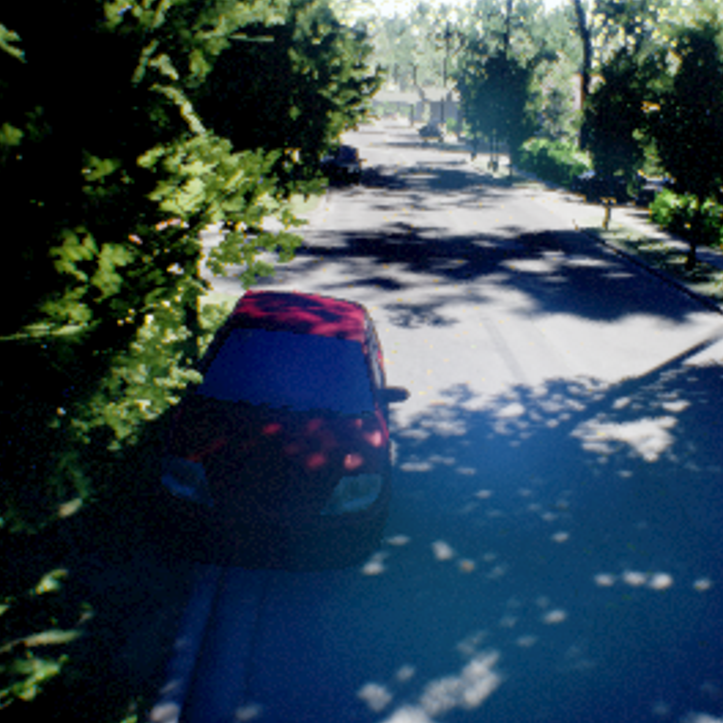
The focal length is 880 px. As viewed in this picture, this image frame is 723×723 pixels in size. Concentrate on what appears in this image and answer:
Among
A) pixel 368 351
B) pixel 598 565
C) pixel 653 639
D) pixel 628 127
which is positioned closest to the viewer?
pixel 653 639

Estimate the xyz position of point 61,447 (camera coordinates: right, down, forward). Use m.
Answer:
(-1.42, 0.39, 4.61)

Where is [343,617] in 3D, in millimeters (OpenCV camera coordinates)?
(-86, 1901, 7010)

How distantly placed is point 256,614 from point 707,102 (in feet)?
57.2

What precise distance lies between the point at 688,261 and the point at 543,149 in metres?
29.2

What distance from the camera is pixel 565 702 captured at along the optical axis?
606 cm

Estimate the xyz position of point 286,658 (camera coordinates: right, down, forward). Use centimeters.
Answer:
(-47, 203, 654)

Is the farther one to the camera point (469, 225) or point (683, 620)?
point (469, 225)

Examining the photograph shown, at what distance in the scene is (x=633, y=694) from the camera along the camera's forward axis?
6.12m

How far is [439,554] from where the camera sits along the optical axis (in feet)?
26.0

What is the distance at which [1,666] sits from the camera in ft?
20.6

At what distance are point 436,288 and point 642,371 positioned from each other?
599 centimetres

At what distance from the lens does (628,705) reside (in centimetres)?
602

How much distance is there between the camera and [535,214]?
32.3 metres

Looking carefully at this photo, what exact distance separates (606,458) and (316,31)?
6.02 m

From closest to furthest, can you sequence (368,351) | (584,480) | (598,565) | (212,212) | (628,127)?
(212,212), (598,565), (368,351), (584,480), (628,127)

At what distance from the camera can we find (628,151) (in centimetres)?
2744

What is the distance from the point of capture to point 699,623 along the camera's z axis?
6.93m

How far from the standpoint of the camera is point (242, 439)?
746 centimetres

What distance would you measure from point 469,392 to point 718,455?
3.44 m

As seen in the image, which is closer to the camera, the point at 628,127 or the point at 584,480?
the point at 584,480

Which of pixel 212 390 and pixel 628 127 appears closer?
pixel 212 390

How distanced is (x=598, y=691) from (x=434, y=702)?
114 cm
